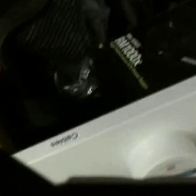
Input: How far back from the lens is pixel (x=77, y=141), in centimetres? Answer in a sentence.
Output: From the viewpoint of this photo, pixel (x=77, y=141) is 39.1 cm away.
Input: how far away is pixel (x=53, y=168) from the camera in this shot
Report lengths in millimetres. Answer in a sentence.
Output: In camera coordinates, pixel (x=53, y=168) has a depth of 401 mm.
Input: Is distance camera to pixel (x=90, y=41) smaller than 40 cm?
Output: no
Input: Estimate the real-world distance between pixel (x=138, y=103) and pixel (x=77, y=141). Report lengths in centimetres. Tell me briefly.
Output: Straight-line distance, pixel (x=138, y=103) to pixel (x=77, y=141): 6.1 cm.
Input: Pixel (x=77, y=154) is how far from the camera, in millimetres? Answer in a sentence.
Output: From the viewpoint of this photo, pixel (x=77, y=154) is 399 mm away.
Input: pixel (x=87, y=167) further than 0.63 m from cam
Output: no
